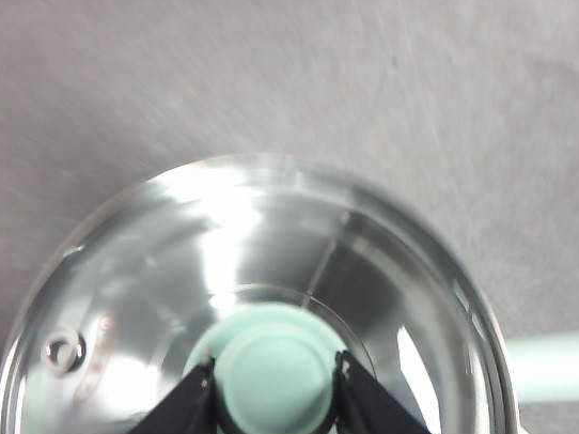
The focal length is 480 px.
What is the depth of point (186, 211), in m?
0.174
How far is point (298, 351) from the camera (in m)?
0.115
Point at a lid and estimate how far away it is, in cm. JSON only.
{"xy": [223, 242], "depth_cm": 17.9}
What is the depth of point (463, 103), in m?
0.415
